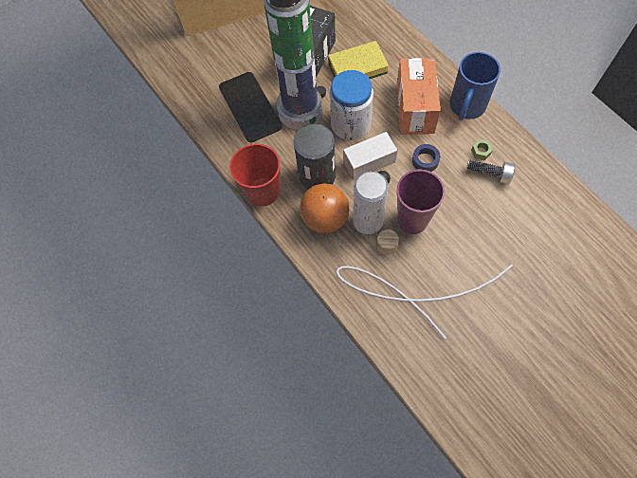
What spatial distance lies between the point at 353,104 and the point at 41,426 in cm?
148.5

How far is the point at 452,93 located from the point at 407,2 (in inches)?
60.81

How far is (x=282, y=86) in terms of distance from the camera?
37.27 inches

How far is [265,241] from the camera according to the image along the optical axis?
196.7cm

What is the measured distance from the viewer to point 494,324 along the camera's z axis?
88.1 cm

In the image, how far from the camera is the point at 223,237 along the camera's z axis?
1981 mm

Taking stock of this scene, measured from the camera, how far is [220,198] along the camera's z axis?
2.041 m

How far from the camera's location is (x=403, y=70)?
3.255 ft

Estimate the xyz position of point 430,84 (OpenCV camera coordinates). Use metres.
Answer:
(0.201, -0.276, 0.978)

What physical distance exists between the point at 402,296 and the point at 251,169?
0.341 meters

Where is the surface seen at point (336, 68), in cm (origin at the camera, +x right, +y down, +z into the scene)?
(3.6, -32.7, 105.9)

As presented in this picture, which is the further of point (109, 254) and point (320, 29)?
point (109, 254)

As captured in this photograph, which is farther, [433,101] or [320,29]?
[320,29]

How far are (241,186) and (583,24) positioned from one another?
202.8 centimetres

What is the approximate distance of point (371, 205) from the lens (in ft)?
2.761

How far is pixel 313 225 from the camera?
91.0 cm

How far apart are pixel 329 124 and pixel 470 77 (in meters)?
0.280

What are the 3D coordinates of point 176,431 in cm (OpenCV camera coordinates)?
(-43.8, 59.5, 173.8)

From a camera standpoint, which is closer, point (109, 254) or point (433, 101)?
point (433, 101)

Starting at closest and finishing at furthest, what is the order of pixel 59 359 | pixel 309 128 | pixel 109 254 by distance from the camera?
pixel 309 128 → pixel 59 359 → pixel 109 254

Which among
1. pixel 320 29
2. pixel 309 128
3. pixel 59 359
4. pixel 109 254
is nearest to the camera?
pixel 309 128

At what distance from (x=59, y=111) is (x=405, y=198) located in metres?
1.792

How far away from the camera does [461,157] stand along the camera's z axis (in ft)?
3.286
